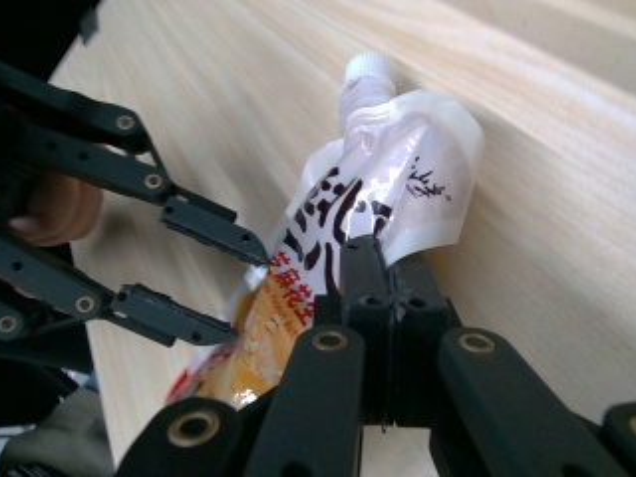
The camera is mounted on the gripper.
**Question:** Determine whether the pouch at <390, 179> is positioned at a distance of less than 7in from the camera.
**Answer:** Yep

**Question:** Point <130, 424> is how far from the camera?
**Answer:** 7.8in

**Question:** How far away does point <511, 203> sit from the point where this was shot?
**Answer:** 4.8in

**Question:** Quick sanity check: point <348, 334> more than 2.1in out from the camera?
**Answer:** Yep

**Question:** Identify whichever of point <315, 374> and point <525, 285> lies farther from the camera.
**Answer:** Point <525, 285>

